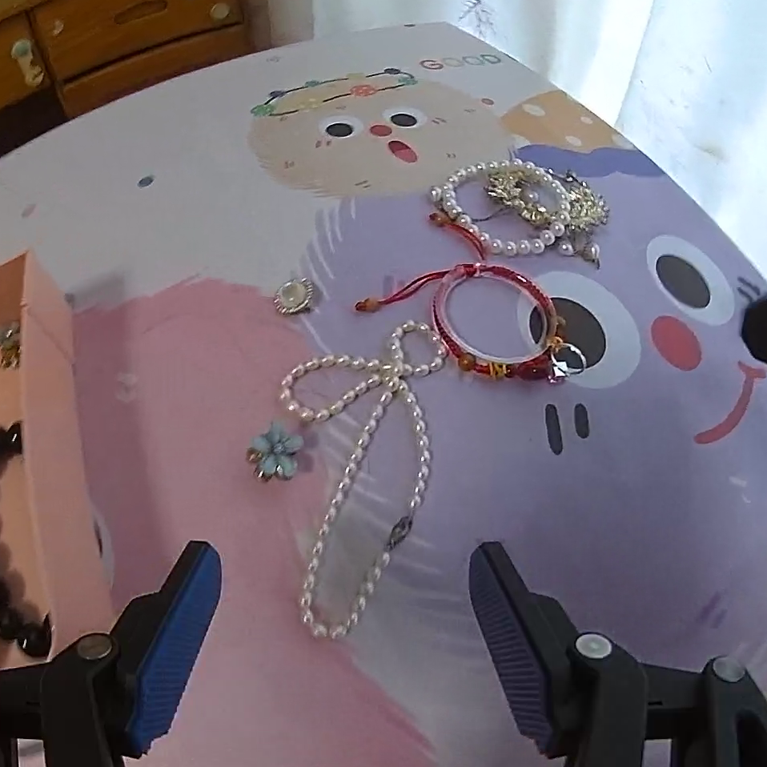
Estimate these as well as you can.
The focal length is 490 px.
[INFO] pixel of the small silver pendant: (294, 295)
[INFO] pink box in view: True.
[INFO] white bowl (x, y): No white bowl visible.
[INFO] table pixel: (680, 512)
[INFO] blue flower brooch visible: True.
